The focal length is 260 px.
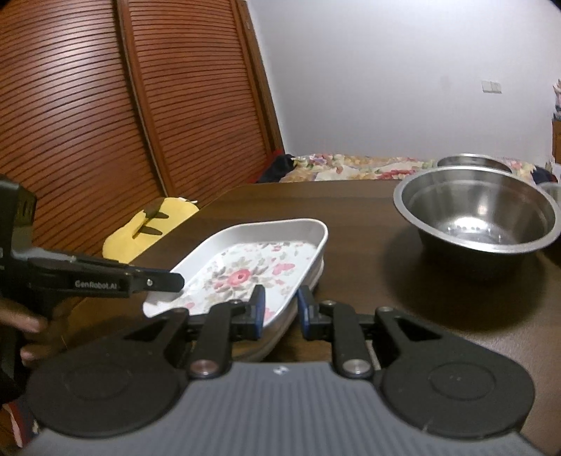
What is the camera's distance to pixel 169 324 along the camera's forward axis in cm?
8.0

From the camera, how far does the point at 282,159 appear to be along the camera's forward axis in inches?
54.04

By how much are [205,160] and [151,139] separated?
28.4 centimetres

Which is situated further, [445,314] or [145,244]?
[145,244]

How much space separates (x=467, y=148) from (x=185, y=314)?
2246 millimetres

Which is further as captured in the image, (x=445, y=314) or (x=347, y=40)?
(x=347, y=40)

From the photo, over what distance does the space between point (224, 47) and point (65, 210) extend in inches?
41.15

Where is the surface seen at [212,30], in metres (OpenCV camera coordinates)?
(-0.345, -0.987, 0.962)

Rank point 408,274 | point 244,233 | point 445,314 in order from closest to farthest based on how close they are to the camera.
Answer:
point 445,314, point 408,274, point 244,233

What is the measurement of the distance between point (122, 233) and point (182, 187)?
343mm

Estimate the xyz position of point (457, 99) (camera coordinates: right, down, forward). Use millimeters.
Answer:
(1339, -999, 1455)

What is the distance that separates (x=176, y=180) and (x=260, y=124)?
0.634 m

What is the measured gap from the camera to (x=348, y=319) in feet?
0.285

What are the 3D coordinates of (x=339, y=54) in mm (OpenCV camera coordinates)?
(473, -1444, 1727)

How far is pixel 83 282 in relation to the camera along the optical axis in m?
0.140

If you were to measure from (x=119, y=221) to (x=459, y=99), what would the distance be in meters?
2.263

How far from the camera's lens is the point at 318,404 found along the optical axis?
0.045 meters

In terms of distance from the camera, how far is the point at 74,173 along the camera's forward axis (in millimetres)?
615

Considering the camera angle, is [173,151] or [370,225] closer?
[370,225]

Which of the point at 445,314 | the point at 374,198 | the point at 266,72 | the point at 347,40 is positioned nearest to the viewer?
the point at 445,314

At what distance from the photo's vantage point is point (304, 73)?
1966 mm

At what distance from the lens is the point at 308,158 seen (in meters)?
1.472

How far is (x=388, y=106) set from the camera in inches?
70.27
